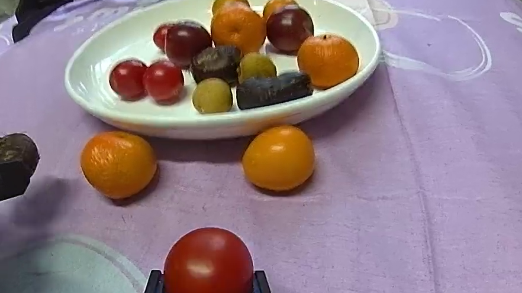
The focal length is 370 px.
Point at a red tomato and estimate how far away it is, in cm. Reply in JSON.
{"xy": [208, 268], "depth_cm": 10.7}
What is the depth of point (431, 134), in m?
0.20
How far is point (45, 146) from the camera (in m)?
0.26
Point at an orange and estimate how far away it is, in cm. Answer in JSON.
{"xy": [119, 164], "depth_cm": 19.1}
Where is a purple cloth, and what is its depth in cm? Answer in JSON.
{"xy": [484, 225], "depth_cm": 15.4}
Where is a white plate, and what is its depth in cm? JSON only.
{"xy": [125, 39], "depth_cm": 33.9}
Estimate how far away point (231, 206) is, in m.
0.20
